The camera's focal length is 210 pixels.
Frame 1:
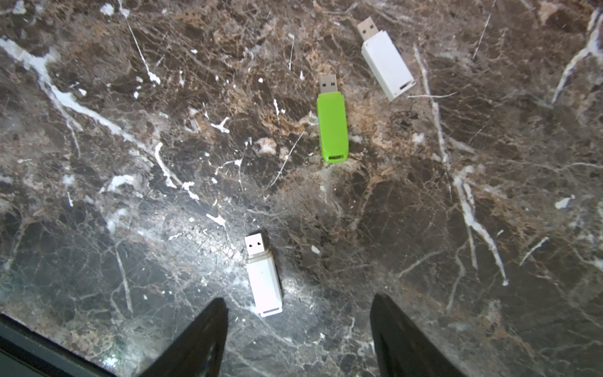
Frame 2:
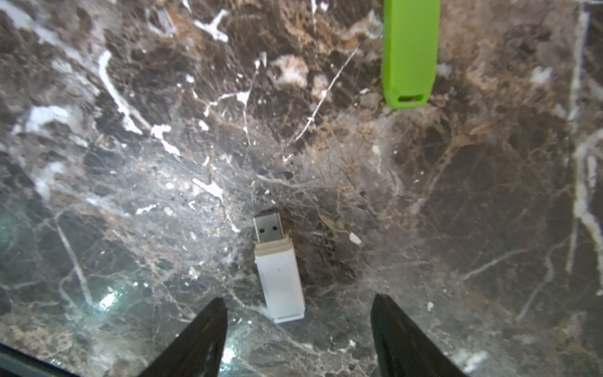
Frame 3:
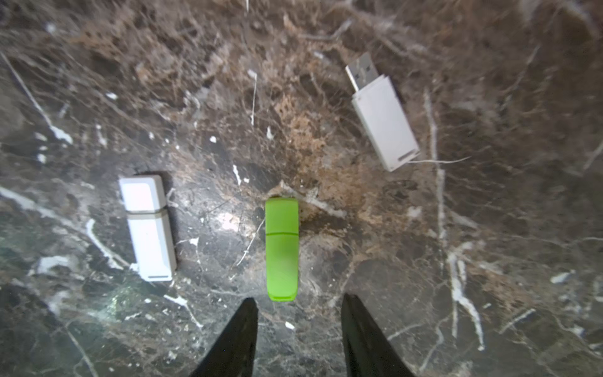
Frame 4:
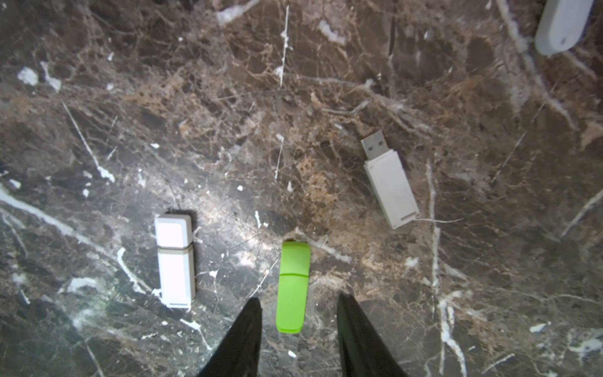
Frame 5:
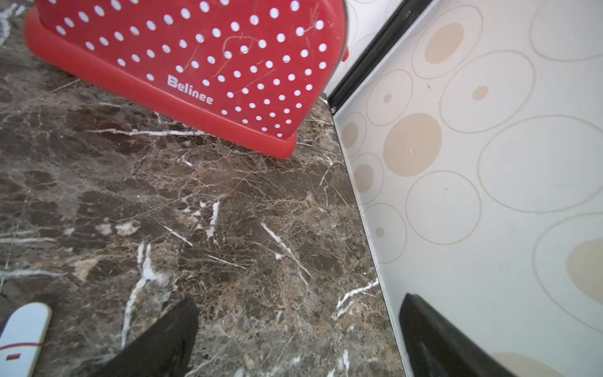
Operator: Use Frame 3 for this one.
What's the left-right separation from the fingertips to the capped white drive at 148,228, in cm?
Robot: left: 8.2 centimetres
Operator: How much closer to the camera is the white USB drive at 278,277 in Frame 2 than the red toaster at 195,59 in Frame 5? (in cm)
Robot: 9.4 centimetres
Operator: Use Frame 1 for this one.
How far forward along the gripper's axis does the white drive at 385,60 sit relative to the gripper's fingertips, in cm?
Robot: 10.2 centimetres
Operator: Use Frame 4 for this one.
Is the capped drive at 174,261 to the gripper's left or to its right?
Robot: left
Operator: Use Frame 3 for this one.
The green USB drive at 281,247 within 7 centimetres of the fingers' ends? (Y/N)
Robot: Y
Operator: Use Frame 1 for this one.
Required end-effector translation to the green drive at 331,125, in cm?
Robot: right: 2.0 centimetres / up: 5.9 centimetres / forward: 8.2 centimetres
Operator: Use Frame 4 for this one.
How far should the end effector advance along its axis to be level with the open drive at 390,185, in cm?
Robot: 4.6 centimetres
